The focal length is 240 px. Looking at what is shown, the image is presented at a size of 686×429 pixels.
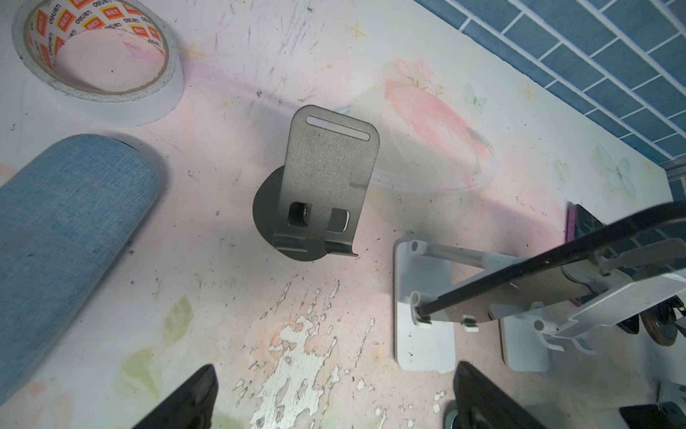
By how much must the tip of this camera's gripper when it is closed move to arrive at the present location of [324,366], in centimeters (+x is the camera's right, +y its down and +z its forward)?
(-0.6, 5.1, 10.4)

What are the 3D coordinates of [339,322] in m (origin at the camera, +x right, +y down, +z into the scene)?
(0.005, 0.072, 0.211)

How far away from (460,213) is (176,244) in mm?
297

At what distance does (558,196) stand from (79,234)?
0.558m

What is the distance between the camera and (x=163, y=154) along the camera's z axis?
0.193 metres

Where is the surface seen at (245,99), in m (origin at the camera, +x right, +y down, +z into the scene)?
(-0.084, -0.120, 0.228)

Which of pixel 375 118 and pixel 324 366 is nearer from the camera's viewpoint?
pixel 324 366

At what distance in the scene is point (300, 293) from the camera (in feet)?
0.672

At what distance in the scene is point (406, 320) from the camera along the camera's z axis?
0.224 metres

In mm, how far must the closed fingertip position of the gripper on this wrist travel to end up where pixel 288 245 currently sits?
84

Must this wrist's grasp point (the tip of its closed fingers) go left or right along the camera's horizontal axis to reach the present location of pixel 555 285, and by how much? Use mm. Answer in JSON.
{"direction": "right", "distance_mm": 125}

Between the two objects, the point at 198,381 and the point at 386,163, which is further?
the point at 386,163

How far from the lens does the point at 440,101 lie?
0.329m

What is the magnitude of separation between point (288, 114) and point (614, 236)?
24.2cm

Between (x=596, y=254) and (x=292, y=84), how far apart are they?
0.265 m

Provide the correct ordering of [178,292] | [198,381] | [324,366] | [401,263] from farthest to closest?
1. [401,263]
2. [324,366]
3. [178,292]
4. [198,381]

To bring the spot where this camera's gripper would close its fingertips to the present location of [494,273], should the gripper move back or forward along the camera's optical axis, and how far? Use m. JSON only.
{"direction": "forward", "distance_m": 0.045}

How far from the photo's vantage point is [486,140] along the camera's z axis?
1.132 feet

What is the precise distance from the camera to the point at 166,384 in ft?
0.528

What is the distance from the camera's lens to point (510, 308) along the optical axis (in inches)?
6.89

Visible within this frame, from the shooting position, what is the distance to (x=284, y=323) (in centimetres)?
19.5

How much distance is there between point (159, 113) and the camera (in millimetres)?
193

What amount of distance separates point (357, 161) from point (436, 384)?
0.209 meters

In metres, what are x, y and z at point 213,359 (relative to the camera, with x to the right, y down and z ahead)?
(-0.087, 0.084, 0.173)

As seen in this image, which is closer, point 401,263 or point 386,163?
point 401,263

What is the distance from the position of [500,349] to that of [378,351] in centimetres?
15.5

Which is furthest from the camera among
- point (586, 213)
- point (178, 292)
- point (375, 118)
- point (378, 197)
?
point (586, 213)
